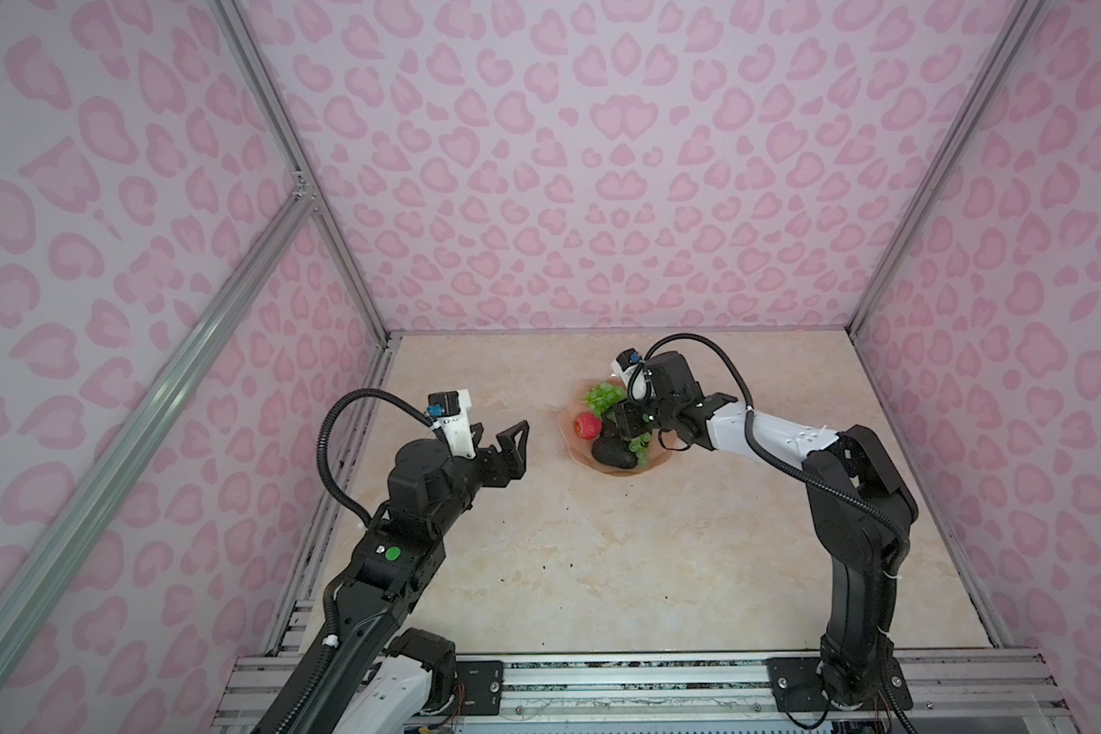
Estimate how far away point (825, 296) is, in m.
1.193
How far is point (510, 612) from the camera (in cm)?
82.6
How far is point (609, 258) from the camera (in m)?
1.113
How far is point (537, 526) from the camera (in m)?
0.919
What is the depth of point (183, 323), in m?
0.690
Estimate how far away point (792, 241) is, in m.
1.079
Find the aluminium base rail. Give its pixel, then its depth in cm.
(476, 699), 73.6 cm
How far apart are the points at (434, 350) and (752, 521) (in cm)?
81.3
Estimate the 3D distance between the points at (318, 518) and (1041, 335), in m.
1.302
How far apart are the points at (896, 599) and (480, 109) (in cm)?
96.1
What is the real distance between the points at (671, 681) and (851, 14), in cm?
107.1
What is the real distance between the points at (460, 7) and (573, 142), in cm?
26.7
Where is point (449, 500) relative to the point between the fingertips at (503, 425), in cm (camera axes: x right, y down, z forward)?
-3.1, 7.0, -17.4
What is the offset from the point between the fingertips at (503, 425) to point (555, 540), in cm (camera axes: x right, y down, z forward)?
6.8, 22.5, 15.1
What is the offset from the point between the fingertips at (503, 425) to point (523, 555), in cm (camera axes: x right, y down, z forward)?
1.1, 24.7, 13.5
